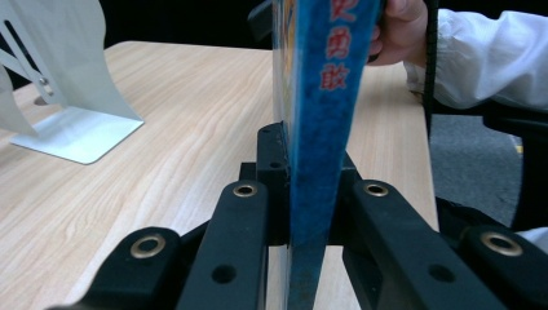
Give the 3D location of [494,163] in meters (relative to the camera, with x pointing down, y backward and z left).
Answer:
(0.034, -1.172, -0.928)

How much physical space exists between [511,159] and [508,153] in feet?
0.156

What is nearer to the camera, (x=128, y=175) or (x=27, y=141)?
(x=128, y=175)

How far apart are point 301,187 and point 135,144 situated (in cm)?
29.9

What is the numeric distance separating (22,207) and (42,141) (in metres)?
0.108

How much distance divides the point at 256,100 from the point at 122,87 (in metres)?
0.218

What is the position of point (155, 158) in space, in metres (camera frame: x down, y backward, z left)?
(0.003, -0.296, 0.125)

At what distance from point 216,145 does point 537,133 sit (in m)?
0.370

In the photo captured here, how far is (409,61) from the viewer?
13.08 inches

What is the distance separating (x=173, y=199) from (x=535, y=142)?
43.0 centimetres

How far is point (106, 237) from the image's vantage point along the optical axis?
0.730ft

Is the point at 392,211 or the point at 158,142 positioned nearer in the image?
the point at 392,211

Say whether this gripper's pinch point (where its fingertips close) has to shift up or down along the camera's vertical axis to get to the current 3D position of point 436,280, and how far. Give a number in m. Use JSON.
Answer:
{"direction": "down", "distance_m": 0.020}

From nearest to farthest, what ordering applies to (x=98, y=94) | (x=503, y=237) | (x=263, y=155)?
(x=503, y=237)
(x=263, y=155)
(x=98, y=94)

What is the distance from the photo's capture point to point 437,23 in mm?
292

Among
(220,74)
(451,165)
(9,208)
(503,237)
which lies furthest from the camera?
(451,165)

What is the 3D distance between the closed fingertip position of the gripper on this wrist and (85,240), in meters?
0.204

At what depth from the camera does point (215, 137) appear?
0.321 m

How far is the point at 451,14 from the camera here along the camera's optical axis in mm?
305

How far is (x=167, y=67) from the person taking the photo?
485 mm

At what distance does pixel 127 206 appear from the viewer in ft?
0.810

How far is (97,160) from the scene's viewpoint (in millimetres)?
297

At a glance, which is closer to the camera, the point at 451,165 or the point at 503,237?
the point at 503,237

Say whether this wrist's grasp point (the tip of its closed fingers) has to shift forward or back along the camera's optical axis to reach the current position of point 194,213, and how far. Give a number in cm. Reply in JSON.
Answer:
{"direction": "forward", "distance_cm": 12.4}

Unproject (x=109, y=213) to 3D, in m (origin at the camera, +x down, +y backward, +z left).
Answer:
(0.051, -0.241, 0.143)

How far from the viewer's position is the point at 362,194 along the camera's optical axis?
7.6 centimetres

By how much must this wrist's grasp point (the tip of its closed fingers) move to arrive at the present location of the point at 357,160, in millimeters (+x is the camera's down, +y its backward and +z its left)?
(4, -169, -73)
